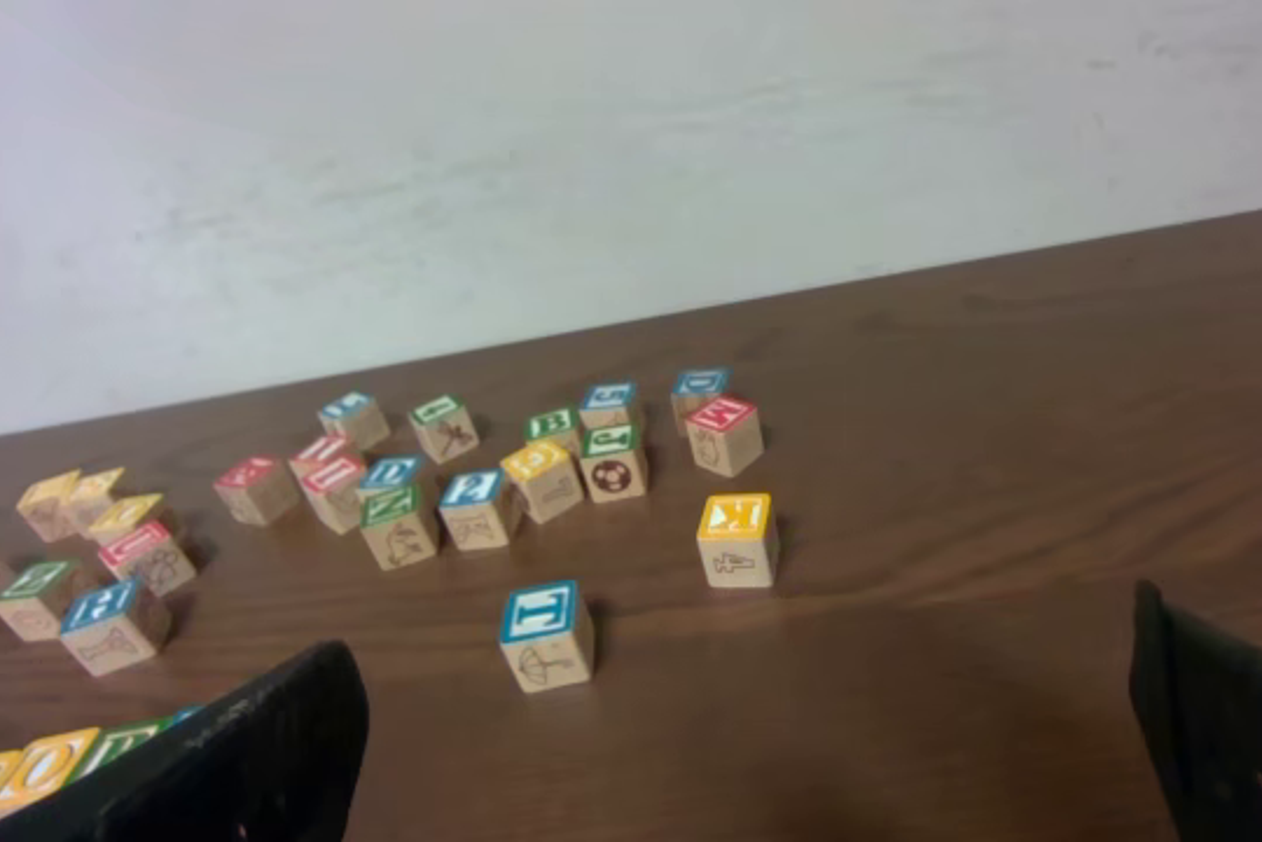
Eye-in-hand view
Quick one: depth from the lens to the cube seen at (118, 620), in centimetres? 36.1
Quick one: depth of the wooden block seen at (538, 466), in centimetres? 40.6
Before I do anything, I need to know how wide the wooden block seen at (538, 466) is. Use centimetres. 3.0
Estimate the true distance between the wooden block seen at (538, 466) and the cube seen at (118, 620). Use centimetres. 21.0
